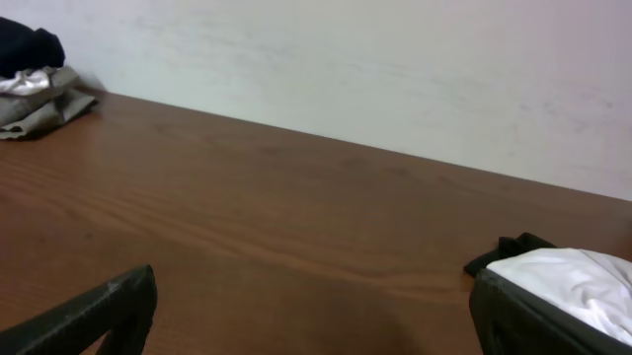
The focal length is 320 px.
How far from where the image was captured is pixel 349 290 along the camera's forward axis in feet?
1.01

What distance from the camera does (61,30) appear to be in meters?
0.60

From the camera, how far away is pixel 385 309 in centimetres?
29.7

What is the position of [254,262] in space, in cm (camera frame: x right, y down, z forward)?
(-5.9, 8.7, 32.1)

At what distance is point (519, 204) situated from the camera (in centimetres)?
50.5

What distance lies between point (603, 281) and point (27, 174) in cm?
62.5

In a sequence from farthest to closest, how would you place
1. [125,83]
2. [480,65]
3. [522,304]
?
[125,83]
[480,65]
[522,304]

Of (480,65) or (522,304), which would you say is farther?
(480,65)

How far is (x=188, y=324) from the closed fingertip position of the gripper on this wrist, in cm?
20.6

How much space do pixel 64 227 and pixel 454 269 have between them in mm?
414

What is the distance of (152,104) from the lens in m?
0.63

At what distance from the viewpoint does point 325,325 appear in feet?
0.89

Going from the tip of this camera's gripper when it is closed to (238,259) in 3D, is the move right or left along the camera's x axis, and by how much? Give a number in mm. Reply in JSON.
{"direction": "left", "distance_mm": 74}

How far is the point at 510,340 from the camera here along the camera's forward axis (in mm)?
77

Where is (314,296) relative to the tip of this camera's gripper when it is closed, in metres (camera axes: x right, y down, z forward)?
(0.002, 0.077, 0.202)

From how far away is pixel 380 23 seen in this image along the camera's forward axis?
510 mm

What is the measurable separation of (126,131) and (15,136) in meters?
0.13

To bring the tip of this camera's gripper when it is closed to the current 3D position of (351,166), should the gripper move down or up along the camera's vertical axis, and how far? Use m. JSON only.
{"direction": "up", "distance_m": 0.051}

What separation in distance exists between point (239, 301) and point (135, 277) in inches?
8.32

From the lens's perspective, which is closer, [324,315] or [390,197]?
[324,315]

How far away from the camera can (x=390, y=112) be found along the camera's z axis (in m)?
0.58

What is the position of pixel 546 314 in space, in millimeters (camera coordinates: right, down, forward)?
(50, 30, 68)

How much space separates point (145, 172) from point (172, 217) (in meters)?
0.11

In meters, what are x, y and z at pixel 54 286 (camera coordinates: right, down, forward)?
(-0.215, 0.092, 0.264)

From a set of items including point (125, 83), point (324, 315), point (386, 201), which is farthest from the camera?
point (125, 83)

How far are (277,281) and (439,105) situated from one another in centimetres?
42.1

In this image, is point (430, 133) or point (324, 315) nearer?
point (324, 315)
